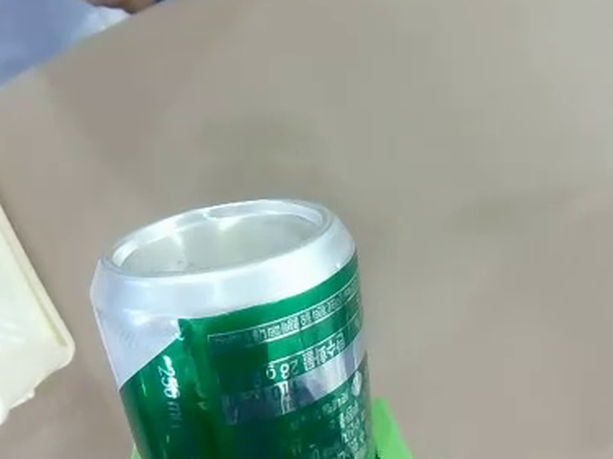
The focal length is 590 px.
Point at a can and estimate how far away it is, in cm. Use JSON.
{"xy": [229, 304], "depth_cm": 8.9}
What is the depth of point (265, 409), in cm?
9.3
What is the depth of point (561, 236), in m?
0.47
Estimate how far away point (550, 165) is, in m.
0.47
